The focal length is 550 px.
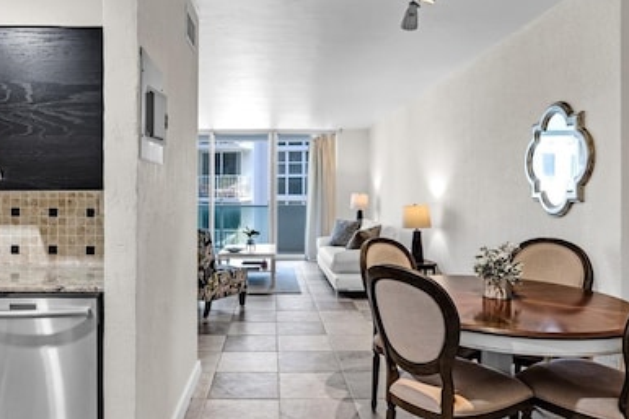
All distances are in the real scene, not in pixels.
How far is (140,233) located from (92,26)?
1033 millimetres

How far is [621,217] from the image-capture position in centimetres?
303

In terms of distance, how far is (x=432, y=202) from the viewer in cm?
656

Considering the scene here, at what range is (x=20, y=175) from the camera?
94.0 inches

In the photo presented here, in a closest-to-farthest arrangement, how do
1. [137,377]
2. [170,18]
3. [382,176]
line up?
[137,377] → [170,18] → [382,176]

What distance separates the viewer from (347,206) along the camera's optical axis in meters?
10.4

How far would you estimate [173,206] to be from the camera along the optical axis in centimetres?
285

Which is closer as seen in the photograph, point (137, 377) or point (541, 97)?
point (137, 377)

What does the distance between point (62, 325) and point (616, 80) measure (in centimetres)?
298

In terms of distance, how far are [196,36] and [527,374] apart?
2685mm

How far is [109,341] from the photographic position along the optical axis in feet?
6.80

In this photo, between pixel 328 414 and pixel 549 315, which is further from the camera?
pixel 328 414

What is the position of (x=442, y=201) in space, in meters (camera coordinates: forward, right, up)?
(6.21, 1.38, 0.09)

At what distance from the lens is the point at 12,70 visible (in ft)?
7.83

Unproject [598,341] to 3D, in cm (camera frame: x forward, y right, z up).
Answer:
(215, 104, -49)

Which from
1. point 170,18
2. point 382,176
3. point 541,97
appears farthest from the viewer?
point 382,176

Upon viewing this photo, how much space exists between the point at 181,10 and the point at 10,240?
1.53 metres

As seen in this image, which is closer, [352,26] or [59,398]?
[59,398]

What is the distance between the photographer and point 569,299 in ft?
9.18

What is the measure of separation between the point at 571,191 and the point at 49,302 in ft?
9.71

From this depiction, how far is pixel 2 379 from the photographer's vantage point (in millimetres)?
2115

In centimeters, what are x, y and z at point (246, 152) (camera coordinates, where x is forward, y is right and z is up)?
(1035, -129, 107)

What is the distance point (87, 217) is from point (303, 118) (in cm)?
613
